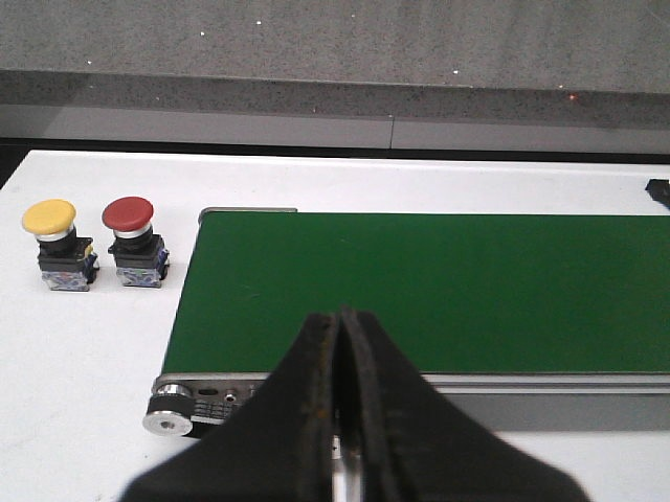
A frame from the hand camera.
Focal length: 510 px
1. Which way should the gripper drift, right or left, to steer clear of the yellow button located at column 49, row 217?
right
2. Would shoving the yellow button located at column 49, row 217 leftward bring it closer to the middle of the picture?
no
